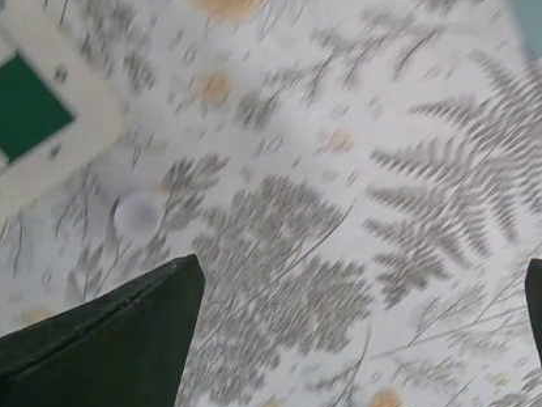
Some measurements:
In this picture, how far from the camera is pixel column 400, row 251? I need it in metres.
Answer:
0.30 m, roughly.
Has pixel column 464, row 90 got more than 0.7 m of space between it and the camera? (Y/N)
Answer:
N
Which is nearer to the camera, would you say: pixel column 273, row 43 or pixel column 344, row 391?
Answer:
I'd say pixel column 273, row 43.
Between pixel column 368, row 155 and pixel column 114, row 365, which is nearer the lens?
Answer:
Closer: pixel column 114, row 365
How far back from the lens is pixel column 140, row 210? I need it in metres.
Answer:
Roughly 0.29 m.
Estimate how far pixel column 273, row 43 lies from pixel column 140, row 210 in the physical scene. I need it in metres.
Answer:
About 0.10 m apart.
